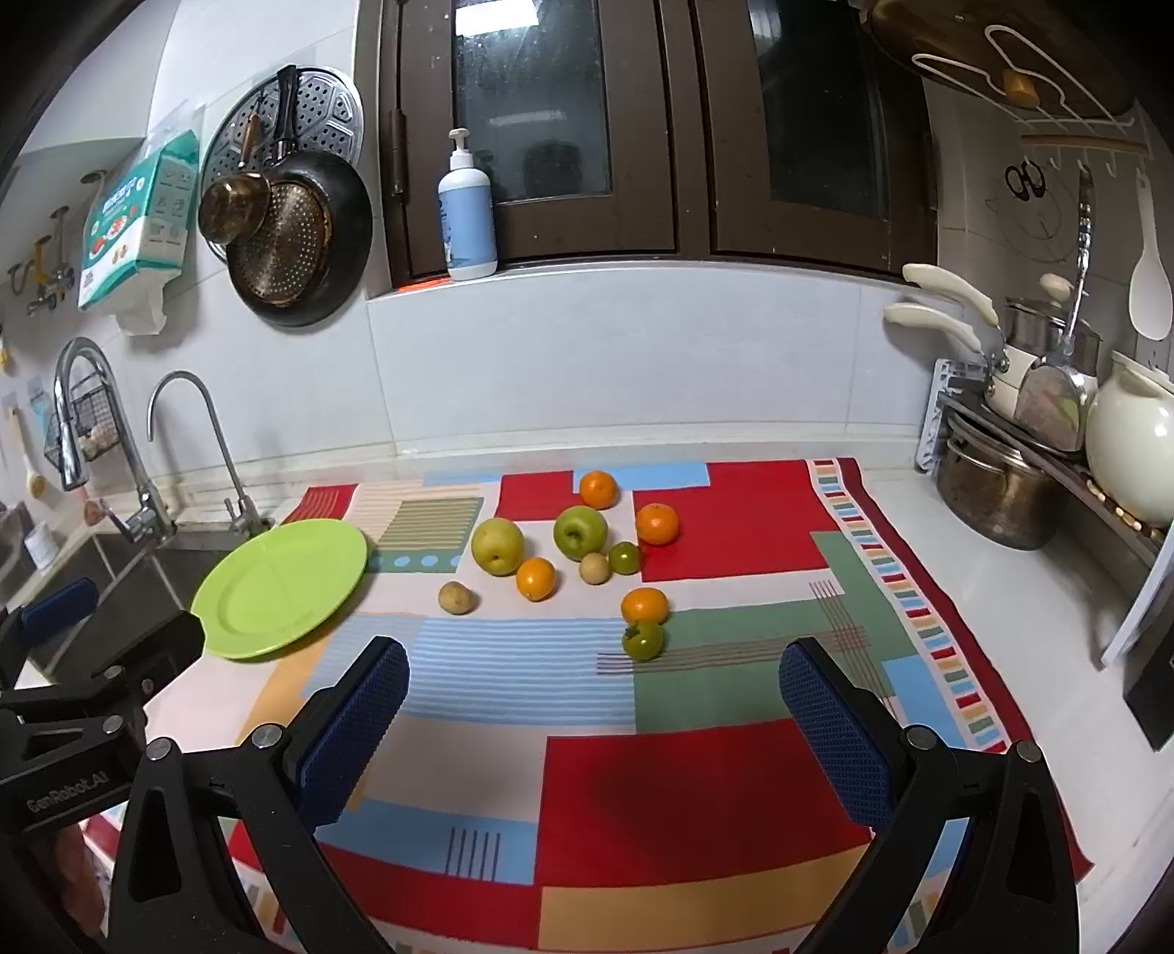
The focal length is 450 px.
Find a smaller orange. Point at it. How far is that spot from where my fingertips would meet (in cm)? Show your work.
Where the fingertips would meet: at (597, 629), depth ~ 12.9 cm
Smaller orange: at (642, 604), depth ~ 32.5 cm
Ahead = object depth - fingertip depth = 32.5 - 12.9 = 19.6 cm
Right of the fingertips ~ 3.5 cm
Down from the fingertips ~ 3.6 cm
Total distance = sqrt(ahead**2 + right**2 + down**2) = sqrt(19.6**2 + 3.5**2 + 3.6**2) = 20.2 cm
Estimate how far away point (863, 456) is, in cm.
52.6
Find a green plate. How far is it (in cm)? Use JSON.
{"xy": [275, 588], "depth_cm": 38.2}
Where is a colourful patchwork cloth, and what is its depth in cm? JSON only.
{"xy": [552, 793], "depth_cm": 22.2}
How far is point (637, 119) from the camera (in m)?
0.394
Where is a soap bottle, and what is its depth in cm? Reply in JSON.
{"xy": [467, 200], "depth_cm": 39.8}
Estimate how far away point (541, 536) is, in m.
0.452
